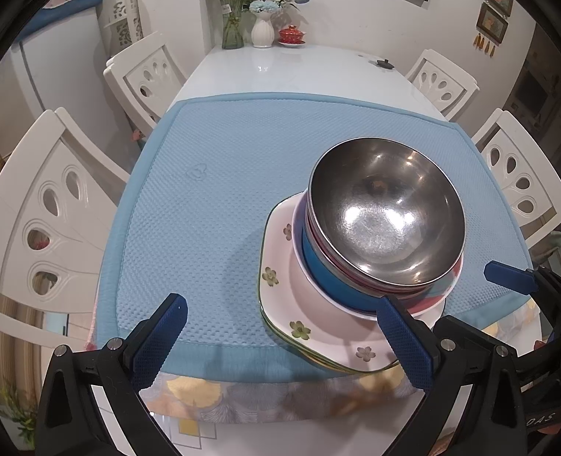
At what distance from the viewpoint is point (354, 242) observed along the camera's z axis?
0.143 m

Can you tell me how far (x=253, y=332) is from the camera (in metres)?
0.189

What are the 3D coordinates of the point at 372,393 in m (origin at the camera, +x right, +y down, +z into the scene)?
(0.089, 0.158, 0.163)

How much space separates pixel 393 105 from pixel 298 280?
529 mm

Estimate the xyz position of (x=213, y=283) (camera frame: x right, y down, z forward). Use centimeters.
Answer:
(-6.6, 5.5, 21.4)

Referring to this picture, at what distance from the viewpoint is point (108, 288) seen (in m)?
0.203

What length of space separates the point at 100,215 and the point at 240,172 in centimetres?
26.0

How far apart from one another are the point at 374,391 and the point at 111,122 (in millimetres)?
1233

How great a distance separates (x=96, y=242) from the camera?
277 mm

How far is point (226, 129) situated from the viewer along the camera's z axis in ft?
1.126

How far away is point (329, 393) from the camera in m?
0.164

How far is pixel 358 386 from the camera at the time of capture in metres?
0.168

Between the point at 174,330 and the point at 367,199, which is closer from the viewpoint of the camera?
the point at 174,330

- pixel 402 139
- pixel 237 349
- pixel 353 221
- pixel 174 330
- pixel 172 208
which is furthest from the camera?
pixel 402 139

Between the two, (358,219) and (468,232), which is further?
(468,232)

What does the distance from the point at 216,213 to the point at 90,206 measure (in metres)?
0.240

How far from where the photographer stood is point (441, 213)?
13.6 cm

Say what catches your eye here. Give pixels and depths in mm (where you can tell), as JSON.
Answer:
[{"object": "blue mat", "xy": [216, 190], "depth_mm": 277}, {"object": "steel bowl", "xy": [386, 209], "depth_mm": 155}, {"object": "white floral square plate", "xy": [305, 315], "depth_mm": 160}, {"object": "white vase", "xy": [262, 29]}, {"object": "blue bowl", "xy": [327, 275], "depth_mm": 133}, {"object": "white table", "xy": [290, 68], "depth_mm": 537}]
